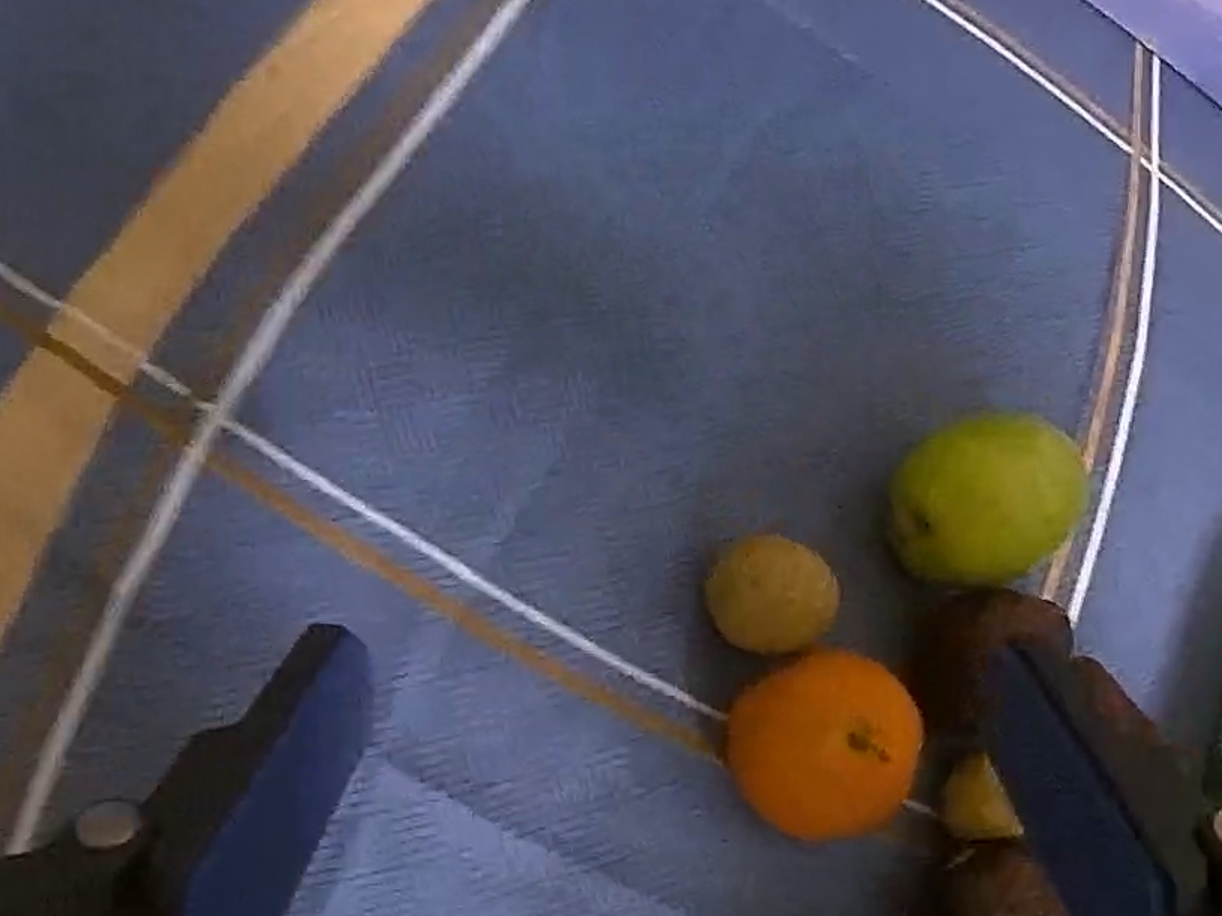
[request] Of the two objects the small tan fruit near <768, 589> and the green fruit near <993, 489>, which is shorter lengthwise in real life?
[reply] the small tan fruit
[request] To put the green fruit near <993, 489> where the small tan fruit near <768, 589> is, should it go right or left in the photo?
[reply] left
